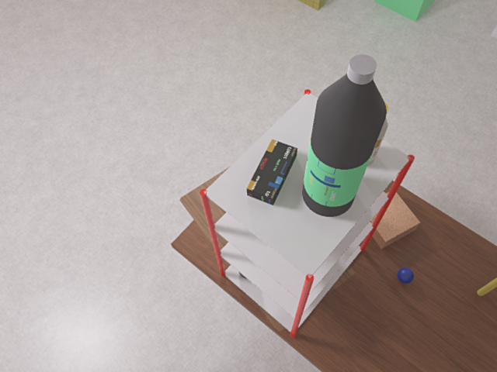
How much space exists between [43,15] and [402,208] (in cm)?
227.4

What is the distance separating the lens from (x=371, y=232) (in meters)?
1.099

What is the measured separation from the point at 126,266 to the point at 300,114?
1235mm

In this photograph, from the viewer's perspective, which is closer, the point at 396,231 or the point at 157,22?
the point at 396,231

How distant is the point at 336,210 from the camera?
29.31 inches

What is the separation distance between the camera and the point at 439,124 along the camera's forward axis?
2.143 m

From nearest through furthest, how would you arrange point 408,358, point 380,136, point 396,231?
point 380,136
point 408,358
point 396,231

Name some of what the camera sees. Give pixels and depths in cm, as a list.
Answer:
- box (272, 172): 77.8 cm

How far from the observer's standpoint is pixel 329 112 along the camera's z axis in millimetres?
560

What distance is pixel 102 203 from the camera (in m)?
1.994

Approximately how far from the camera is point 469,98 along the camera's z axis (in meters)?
2.210

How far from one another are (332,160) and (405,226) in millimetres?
659

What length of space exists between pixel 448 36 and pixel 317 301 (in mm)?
1863

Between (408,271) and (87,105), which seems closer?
(408,271)

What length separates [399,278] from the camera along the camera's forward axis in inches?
45.38

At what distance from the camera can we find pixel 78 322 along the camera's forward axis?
1756 millimetres

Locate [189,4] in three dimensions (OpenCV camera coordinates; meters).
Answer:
(-0.329, -1.010, 2.571)

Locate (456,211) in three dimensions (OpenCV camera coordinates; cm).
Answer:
(86.5, 10.8, 193.0)
